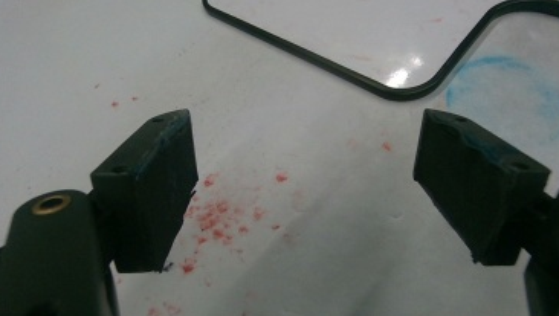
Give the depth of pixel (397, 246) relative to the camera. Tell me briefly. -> Looks like 11.7 centimeters.
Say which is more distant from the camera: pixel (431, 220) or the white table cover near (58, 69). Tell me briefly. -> The white table cover near (58, 69) is the more distant one.
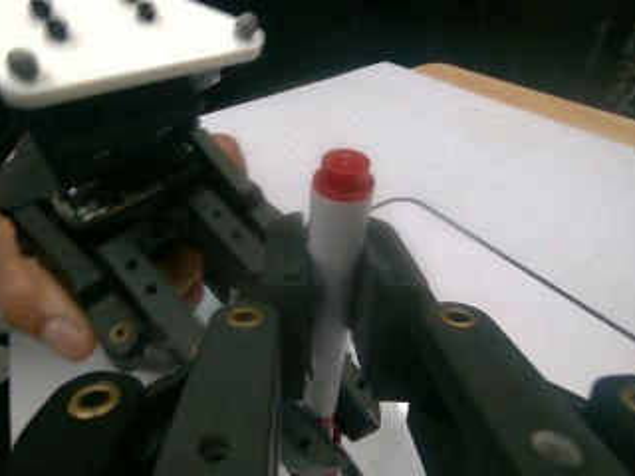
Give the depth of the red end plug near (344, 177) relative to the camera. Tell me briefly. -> Looks like 7.8 centimeters.
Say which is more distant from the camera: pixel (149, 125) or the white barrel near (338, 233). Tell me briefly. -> Pixel (149, 125) is the more distant one.
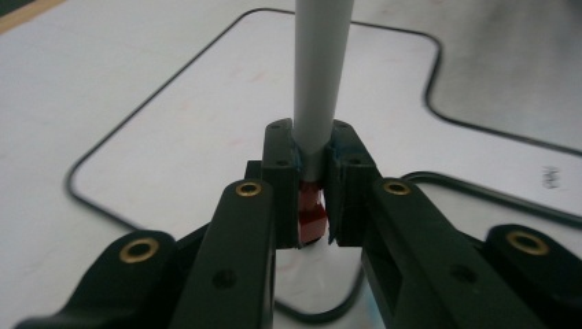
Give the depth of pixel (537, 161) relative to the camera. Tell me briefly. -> Looks like 14.0 centimeters.
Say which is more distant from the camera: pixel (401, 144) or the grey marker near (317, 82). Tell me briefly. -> Pixel (401, 144) is the more distant one.
